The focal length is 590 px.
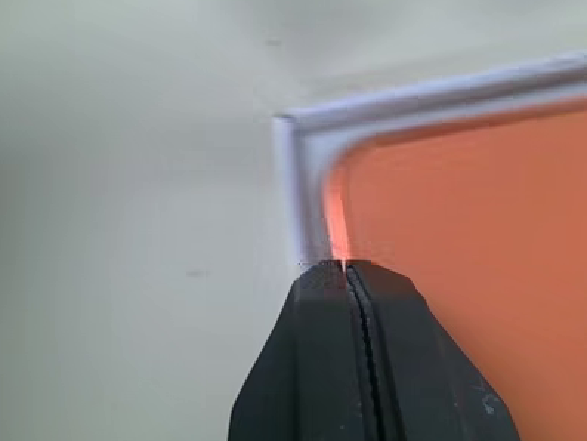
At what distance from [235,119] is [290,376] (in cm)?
9.0

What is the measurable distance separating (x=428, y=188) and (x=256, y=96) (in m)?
0.056

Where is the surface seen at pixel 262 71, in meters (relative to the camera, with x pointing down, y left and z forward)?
(-0.037, 0.008, 0.149)

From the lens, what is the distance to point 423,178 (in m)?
0.110

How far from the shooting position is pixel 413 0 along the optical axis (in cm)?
15.0

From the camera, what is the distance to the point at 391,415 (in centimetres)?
6.1

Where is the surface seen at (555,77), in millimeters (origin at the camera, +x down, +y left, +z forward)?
(-31, -57, 127)

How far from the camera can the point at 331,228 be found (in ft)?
0.366

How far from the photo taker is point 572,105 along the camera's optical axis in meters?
0.117

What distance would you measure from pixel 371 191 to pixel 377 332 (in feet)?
0.145

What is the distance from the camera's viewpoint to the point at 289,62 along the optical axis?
14.8 cm

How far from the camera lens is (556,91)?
126 mm

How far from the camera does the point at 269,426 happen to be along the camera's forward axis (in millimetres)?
62

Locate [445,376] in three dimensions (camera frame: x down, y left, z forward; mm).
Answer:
(17, -17, 65)

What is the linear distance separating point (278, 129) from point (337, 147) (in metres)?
0.018

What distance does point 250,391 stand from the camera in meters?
0.067
